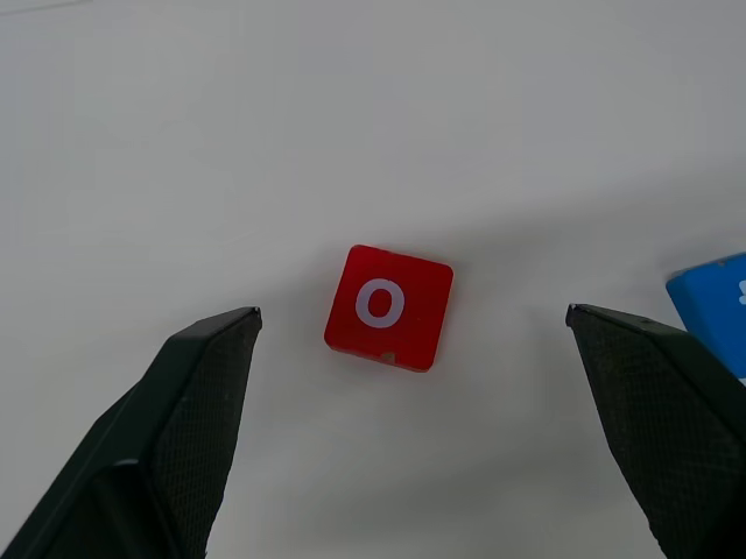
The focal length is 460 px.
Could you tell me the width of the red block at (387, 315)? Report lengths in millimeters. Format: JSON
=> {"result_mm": 29}
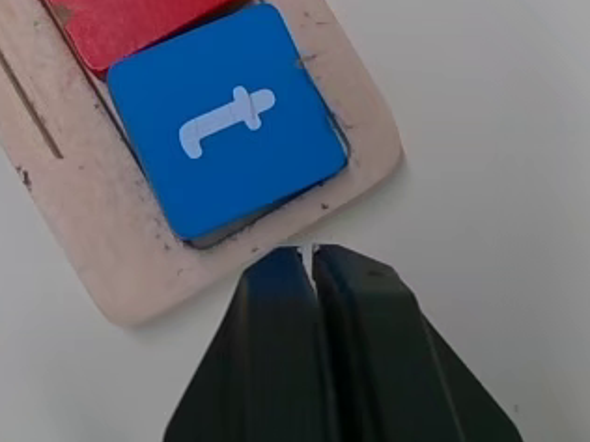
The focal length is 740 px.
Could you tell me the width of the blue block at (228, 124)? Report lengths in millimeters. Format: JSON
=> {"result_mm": 31}
